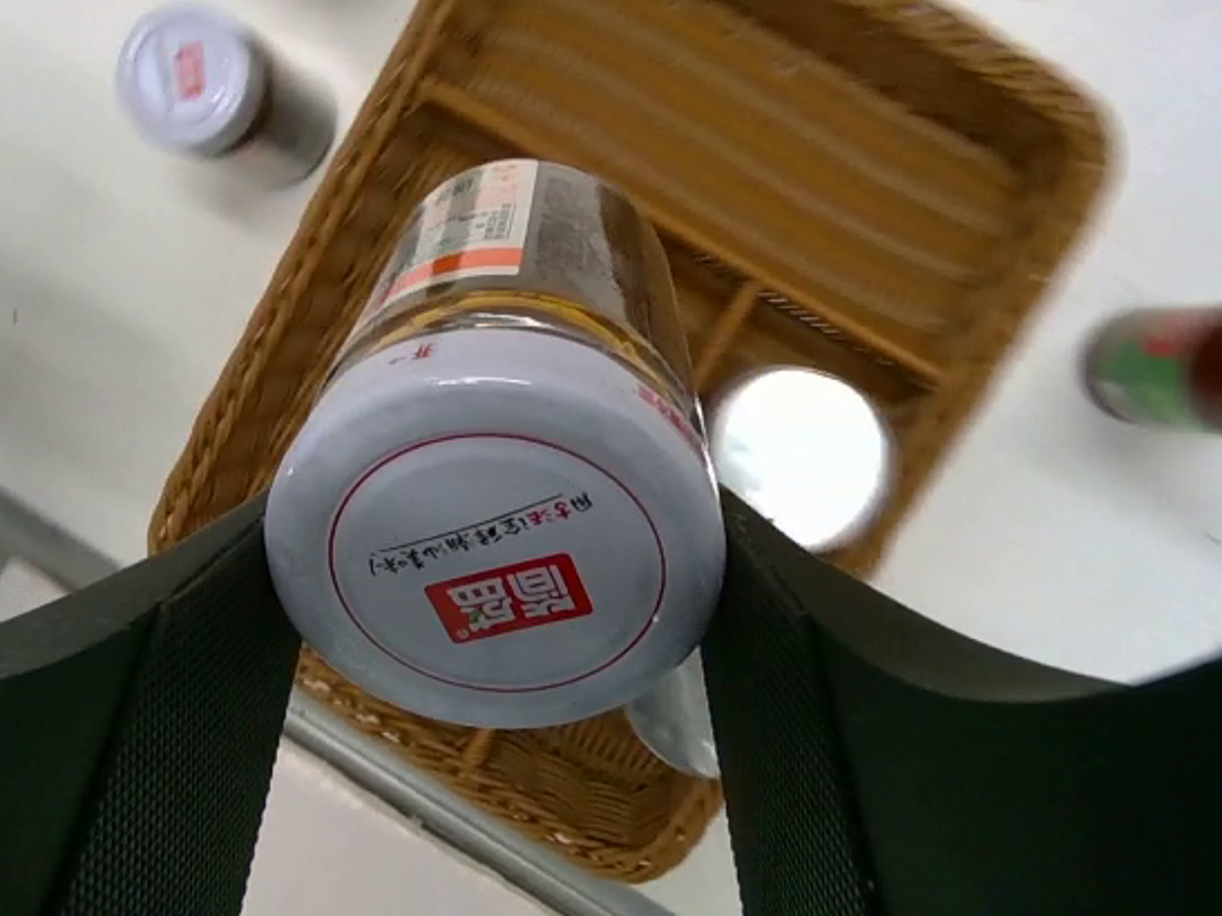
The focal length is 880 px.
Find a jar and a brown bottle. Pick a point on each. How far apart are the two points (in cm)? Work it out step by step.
Jar: at (492, 526), depth ≈ 11.1 cm
Brown bottle: at (1162, 367), depth ≈ 33.6 cm
Offset across the image ≈ 24.9 cm
Depth offset = 33.6 − 11.1 = 22.5 cm
Distance = √(offset across the image² + depth offset²) = √(24.9² + 22.5²) = 33.6 cm
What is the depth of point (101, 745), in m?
0.075
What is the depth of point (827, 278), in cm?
41.8
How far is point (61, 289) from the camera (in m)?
0.488
